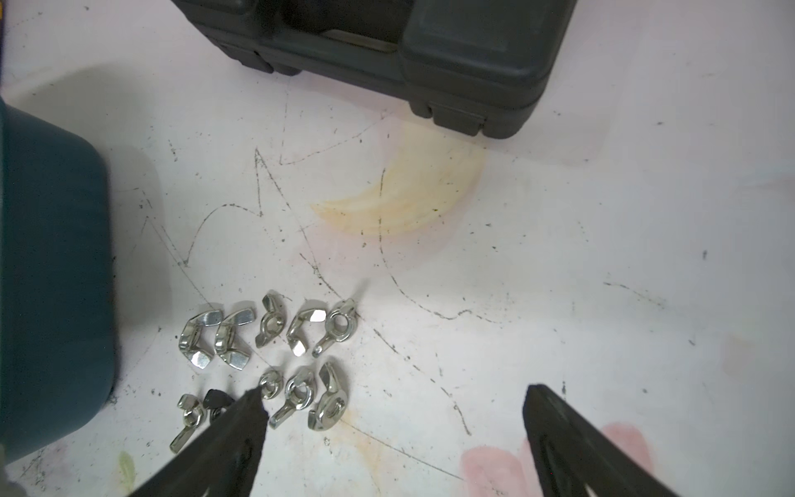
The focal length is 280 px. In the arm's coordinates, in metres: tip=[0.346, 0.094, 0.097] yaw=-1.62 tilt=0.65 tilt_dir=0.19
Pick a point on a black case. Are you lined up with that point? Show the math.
Black case: at (468, 61)
Going straight down, the gripper lands at: (417, 352)
Error right in the image: about 0.029 m
Error up in the image: about 0.130 m
Image right, in the arm's axes = (cos(yaw), sin(yaw)) = (cos(-1.62), sin(-1.62)) = (-0.049, -0.999)
Image up, in the arm's axes = (-sin(yaw), cos(yaw)) = (0.999, -0.049)
Move = error right * image right + error up * image up = 0.029 * (-0.049, -0.999) + 0.130 * (0.999, -0.049) = (0.128, -0.035) m
Goal = tip + move = (0.346, 0.094) + (0.128, -0.035) = (0.474, 0.059) m
Length of the move = sqrt(0.128^2 + (-0.035)^2) = 0.133 m
Lined up (within 0.02 m)? 0.133 >= 0.02, so no
